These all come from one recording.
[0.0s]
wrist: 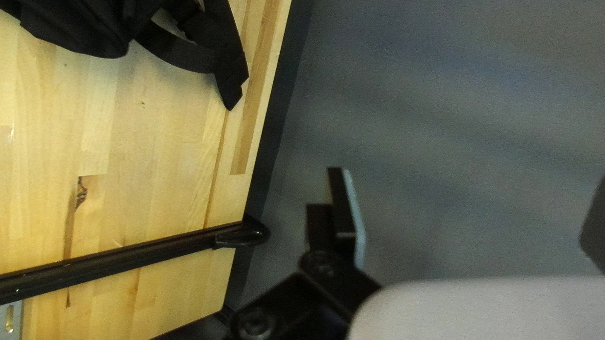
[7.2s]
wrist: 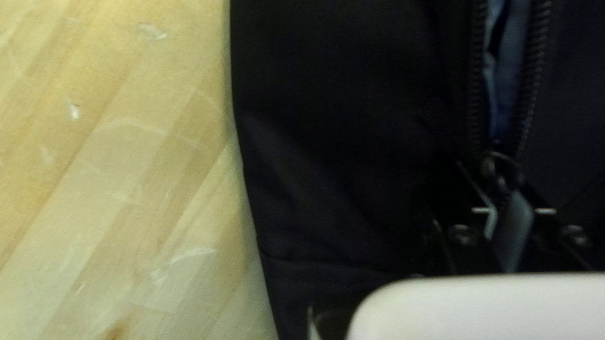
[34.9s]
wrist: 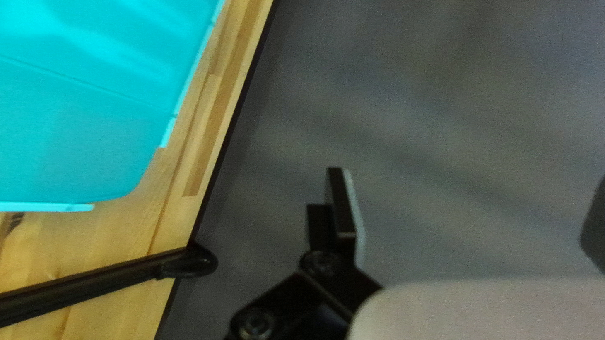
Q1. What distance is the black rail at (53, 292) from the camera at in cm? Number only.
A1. 38.5

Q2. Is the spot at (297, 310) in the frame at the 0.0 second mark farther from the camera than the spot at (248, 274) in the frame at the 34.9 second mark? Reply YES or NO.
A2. NO

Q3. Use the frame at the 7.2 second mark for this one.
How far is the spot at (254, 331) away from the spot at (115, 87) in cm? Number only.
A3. 17.0

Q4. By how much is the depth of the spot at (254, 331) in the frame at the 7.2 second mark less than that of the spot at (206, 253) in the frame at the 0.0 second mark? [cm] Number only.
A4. 32.6

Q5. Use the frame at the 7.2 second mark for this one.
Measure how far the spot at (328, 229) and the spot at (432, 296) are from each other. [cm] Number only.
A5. 13.4

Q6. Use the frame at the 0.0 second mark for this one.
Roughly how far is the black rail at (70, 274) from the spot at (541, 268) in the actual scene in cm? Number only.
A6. 52.8

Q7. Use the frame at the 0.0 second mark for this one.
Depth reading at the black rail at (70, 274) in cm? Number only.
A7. 42.9

